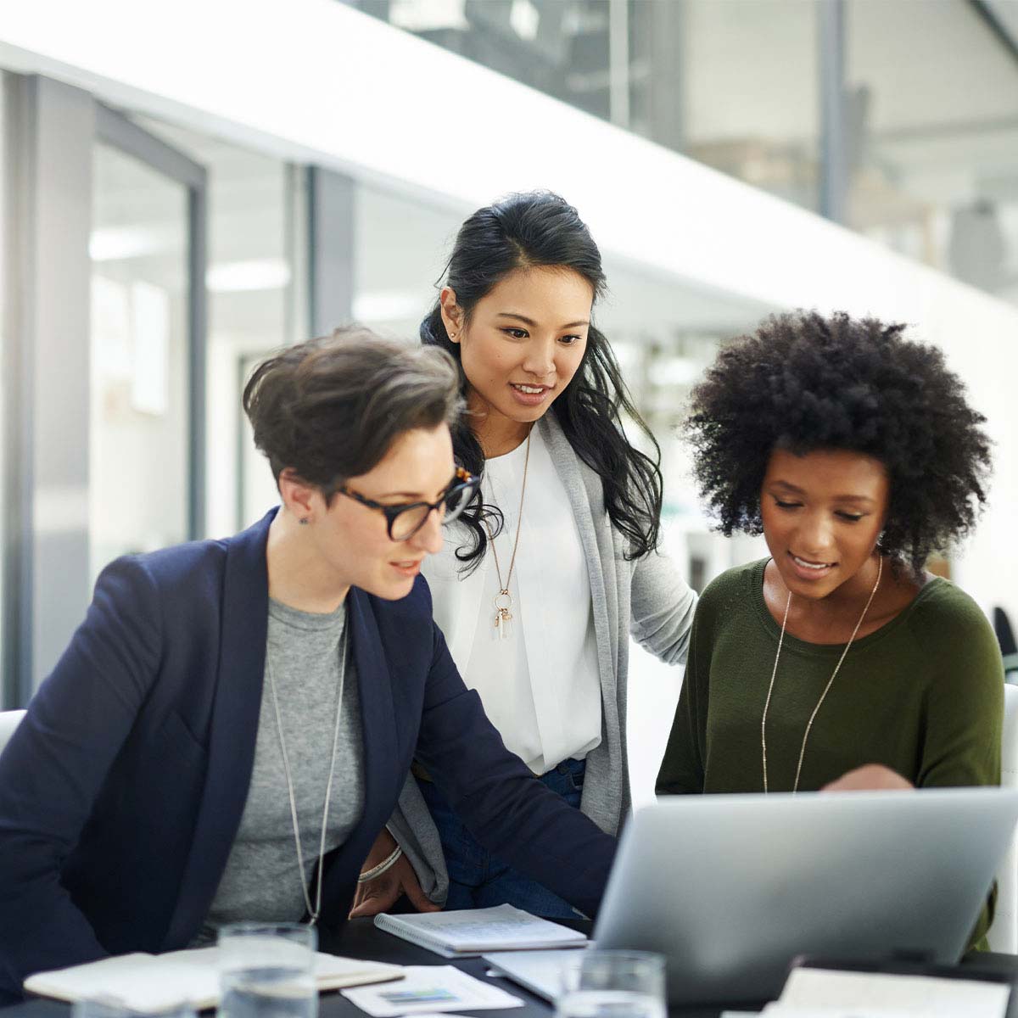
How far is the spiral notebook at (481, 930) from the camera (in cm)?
151.8
